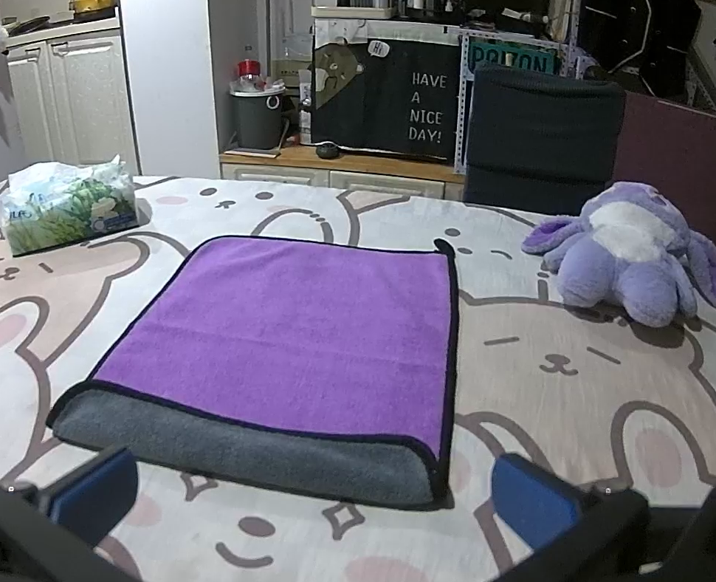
| estimated depth of the point at [568, 552] | 6.8cm. |
| depth to the point at [159, 233] | 65.6cm. |
| lens-to-point at [210, 393] distance | 41.7cm. |
| the point at [397, 103] to the point at [159, 233] straight line | 173.0cm. |
| the point at [397, 103] depth value | 218.1cm. |
| the point at [382, 156] to the point at [21, 94] dist | 188.8cm. |
| the point at [382, 156] camera depth | 232.4cm. |
| range to the point at [215, 206] | 71.9cm. |
